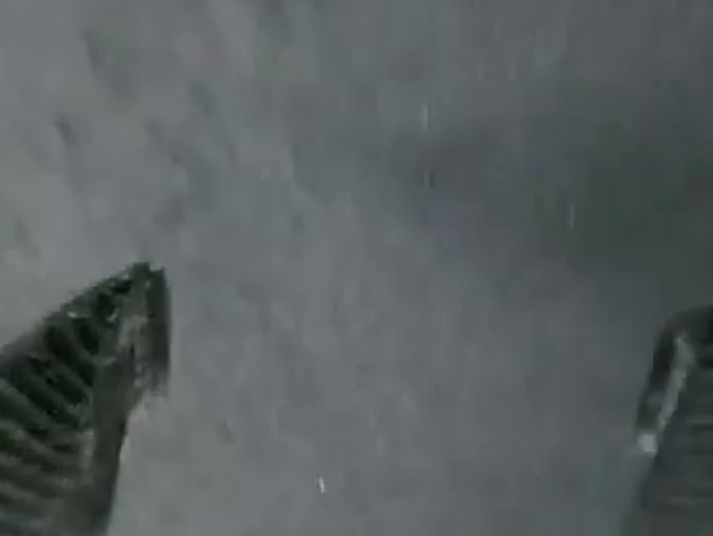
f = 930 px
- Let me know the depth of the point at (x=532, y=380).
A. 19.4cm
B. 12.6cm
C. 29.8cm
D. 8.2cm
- A. 19.4cm
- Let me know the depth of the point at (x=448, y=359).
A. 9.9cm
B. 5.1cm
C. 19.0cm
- C. 19.0cm
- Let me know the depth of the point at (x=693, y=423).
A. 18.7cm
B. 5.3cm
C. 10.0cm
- C. 10.0cm
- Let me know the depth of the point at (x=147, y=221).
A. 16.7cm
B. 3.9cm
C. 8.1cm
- A. 16.7cm
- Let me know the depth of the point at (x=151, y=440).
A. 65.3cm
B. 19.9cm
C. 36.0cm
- B. 19.9cm
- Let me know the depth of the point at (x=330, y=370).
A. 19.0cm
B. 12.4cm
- A. 19.0cm
